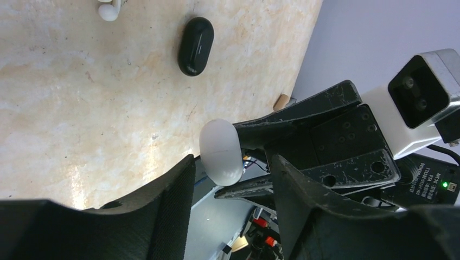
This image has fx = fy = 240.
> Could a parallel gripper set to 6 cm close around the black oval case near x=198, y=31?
yes
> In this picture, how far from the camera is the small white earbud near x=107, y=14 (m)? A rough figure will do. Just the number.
0.18
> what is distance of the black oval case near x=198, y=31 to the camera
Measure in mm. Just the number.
257
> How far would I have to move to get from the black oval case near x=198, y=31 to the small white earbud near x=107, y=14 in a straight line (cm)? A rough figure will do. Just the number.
10
